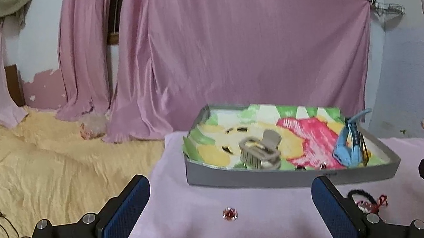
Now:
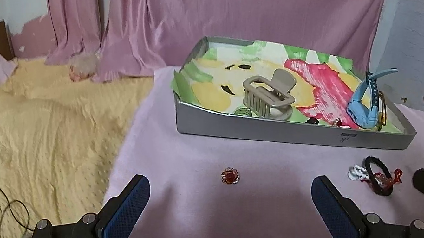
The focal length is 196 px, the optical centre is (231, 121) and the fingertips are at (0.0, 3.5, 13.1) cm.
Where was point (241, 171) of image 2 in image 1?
[239, 210]
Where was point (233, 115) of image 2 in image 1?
[232, 169]
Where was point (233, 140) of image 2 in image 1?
[233, 188]
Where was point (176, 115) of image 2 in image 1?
[186, 171]
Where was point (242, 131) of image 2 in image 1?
[239, 181]
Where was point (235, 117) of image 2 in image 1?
[233, 171]
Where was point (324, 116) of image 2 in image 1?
[312, 163]
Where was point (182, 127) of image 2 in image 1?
[192, 180]
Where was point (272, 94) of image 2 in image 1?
[264, 151]
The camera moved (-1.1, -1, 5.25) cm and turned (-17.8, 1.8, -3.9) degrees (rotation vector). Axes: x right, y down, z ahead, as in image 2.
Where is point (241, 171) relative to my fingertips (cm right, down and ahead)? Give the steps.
Same point in image 1: (239, 210)
Lens distortion: too large to triangulate
Depth: about 16.6 cm
Right of the camera = (x - centre x) * depth / focal length = (241 - 231) * 16.6 / 196 = 0.8 cm
Down from the camera = (y - centre y) * depth / focal length = (171 - 121) * 16.6 / 196 = 4.2 cm
From the fingertips = (right, down, depth) - fingertips = (0.8, 4.2, 16.6) - (0.0, 3.5, 13.1) = (0.8, 0.7, 3.5) cm
Between the fingers? no
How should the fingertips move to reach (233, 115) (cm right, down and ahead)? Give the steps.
Same point in image 1: (232, 169)
Lens distortion: small
With the camera's turn undone = (232, 169) rotated by (17.8, -1.8, 3.9) degrees = (225, 107)
Parallax in x = 225 - 233 = -8 px, too small to triangulate
Depth: about 16.9 cm
Right of the camera = (x - centre x) * depth / focal length = (233 - 231) * 16.9 / 196 = 0.2 cm
Down from the camera = (y - centre y) * depth / focal length = (115 - 121) * 16.9 / 196 = -0.5 cm
From the fingertips = (right, down, depth) - fingertips = (0.2, -0.5, 16.9) - (0.0, 3.5, 13.1) = (0.2, -4.0, 3.8) cm
Between the fingers? no
